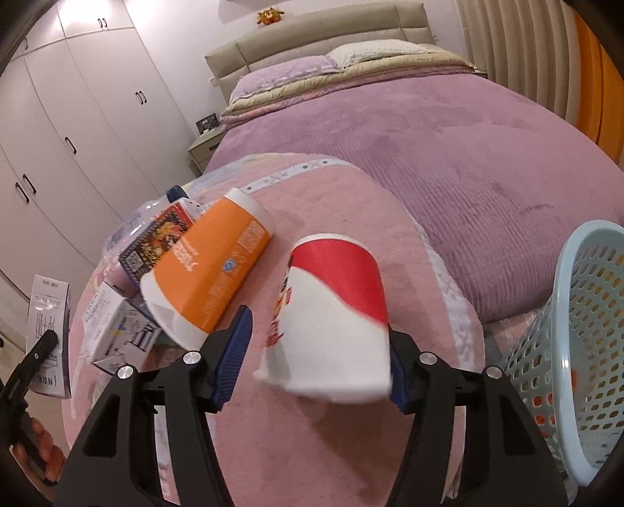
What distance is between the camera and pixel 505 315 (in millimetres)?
306

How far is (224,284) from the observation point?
0.159m

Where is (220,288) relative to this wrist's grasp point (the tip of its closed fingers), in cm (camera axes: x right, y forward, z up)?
(-6.4, 2.8, 1.2)

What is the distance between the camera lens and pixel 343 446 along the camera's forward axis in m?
0.096

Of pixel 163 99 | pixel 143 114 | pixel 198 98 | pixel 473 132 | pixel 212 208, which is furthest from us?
pixel 198 98

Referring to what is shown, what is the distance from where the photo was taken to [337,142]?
696mm

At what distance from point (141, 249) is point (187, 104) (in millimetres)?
2306

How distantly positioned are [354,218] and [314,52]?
187.8 centimetres

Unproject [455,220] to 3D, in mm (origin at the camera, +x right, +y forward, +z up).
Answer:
(264, 380, 58)

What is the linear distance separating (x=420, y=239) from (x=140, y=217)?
1.023 feet

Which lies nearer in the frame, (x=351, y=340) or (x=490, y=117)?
(x=351, y=340)

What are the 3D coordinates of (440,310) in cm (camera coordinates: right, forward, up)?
(7.6, 12.4, -3.4)

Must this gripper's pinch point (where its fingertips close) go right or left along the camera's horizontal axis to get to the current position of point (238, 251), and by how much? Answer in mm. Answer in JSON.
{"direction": "left", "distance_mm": 53}

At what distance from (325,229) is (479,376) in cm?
15.2

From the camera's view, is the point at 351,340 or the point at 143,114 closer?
the point at 351,340

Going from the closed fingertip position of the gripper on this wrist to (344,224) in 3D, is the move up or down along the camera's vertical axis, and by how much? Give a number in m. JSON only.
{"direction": "up", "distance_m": 0.059}

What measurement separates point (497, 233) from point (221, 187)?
45.5 cm

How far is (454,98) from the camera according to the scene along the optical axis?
739 mm

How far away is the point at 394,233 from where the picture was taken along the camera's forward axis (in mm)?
169

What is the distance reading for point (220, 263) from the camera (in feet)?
0.520

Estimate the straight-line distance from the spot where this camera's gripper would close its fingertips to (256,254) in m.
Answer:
0.074

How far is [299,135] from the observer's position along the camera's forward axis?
833mm

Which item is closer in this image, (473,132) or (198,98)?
(473,132)

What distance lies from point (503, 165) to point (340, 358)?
2.070 ft

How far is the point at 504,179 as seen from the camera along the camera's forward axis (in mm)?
397

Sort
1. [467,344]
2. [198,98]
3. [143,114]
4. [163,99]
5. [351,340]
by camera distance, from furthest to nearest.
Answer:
[198,98], [163,99], [143,114], [467,344], [351,340]

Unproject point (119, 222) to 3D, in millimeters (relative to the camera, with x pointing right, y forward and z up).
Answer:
(-1098, 1048, 176)
